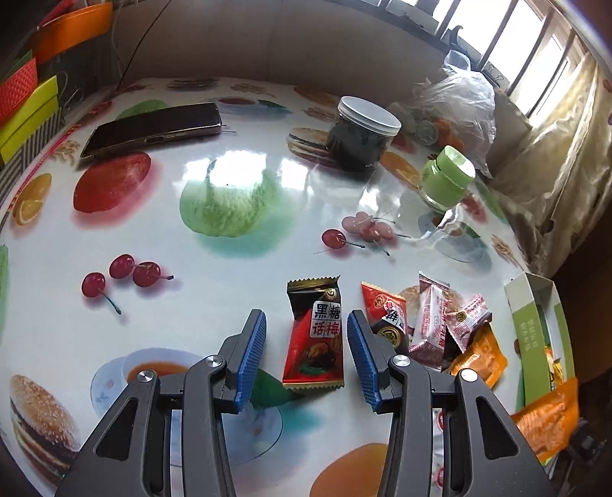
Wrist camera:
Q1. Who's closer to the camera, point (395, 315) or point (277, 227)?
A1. point (395, 315)

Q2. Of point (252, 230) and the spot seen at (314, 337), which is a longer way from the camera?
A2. point (252, 230)

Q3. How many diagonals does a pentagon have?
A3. A pentagon has five diagonals.

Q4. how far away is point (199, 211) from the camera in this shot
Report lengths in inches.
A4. 6.1

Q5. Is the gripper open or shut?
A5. open

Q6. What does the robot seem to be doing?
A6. picking up a small snack packet

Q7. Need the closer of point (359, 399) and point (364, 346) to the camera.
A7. point (364, 346)

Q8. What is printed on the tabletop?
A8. colourful pictures of food

